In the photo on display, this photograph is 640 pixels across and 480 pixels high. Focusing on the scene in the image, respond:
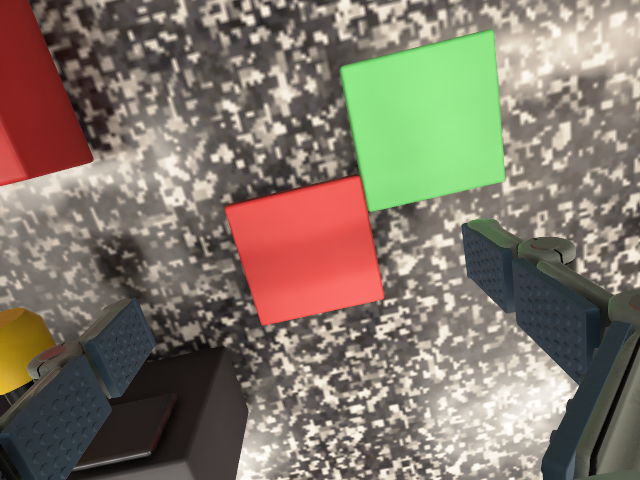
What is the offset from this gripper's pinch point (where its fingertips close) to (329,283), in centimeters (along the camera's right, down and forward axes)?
(1.2, 0.3, 4.2)

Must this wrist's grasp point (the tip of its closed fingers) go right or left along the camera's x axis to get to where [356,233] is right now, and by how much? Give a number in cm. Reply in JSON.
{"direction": "right", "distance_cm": 2.6}

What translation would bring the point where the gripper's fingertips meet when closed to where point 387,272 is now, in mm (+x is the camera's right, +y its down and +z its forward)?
(45, -2, 50)

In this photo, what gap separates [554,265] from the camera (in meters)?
0.12

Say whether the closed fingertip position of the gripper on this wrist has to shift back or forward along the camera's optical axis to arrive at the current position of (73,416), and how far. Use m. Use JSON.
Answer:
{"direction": "back", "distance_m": 0.049}

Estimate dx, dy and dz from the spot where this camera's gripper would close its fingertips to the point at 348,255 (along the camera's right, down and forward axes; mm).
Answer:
(22, -12, 37)

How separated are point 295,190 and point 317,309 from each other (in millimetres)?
66

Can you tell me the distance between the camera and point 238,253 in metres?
0.20

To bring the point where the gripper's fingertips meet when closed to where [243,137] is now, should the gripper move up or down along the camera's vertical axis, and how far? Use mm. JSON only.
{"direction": "up", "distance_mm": 70}

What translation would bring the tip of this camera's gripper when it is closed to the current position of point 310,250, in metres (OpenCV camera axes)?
(0.002, -0.014, 0.036)

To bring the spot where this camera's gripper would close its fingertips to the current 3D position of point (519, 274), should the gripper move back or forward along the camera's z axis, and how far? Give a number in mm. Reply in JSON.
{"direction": "back", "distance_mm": 49}

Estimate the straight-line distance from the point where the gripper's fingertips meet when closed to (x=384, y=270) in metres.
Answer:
0.07

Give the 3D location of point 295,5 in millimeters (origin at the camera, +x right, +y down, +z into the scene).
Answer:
(-11, -104, 176)

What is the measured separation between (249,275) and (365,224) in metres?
0.07

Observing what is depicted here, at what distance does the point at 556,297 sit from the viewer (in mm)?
103

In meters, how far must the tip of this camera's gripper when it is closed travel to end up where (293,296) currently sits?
0.05

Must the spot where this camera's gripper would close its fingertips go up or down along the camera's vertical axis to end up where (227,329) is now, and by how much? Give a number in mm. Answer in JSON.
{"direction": "down", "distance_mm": 32}

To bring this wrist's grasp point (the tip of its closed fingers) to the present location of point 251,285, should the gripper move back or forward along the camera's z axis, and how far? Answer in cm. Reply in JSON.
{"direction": "forward", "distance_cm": 4.1}

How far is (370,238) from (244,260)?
0.217ft

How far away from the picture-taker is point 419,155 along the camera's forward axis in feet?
0.62
